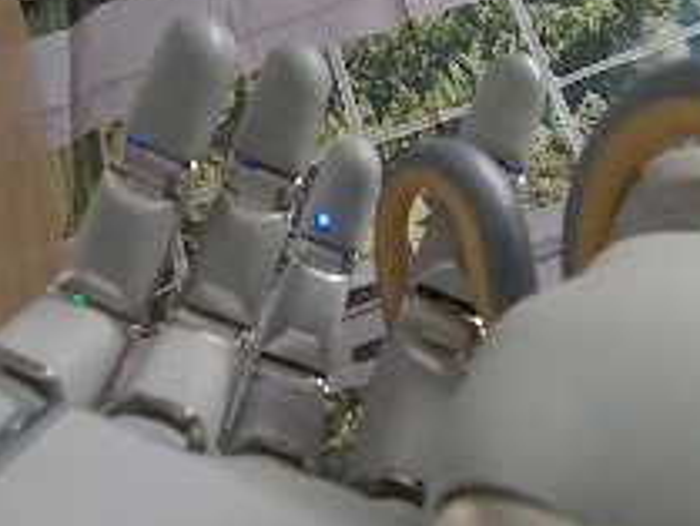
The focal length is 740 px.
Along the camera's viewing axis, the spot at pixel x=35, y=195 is 0.71 m out.
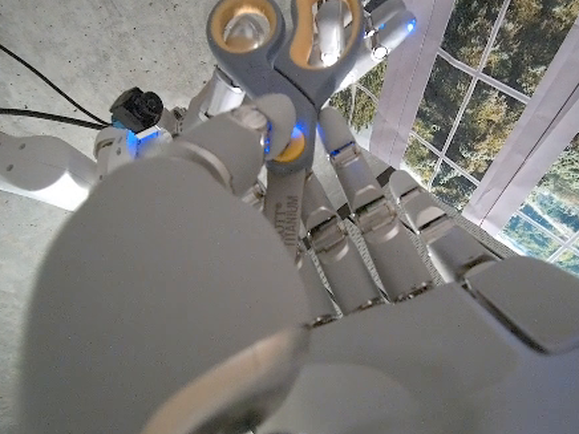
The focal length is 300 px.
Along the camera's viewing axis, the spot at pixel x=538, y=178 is 0.55 m out.
